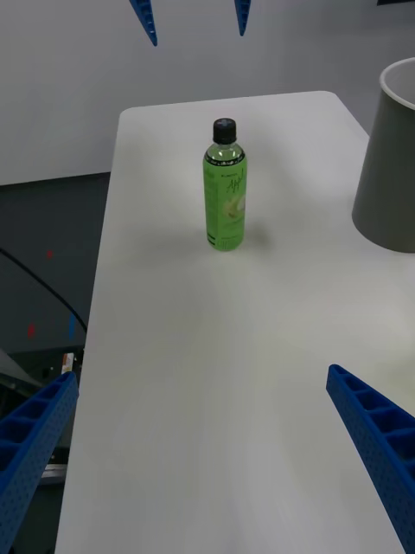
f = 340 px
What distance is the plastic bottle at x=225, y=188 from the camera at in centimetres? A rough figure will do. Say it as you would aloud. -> Forty-five centimetres
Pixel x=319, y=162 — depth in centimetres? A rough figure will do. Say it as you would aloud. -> Seventy-two centimetres
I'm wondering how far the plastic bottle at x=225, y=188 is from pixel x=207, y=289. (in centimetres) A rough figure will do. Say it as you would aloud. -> Fifteen centimetres
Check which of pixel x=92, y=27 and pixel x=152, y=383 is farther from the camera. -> Pixel x=92, y=27
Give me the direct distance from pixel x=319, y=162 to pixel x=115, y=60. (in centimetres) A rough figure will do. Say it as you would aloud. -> One hundred thirty-two centimetres
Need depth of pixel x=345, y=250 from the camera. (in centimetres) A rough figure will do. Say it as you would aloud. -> Fifty-six centimetres
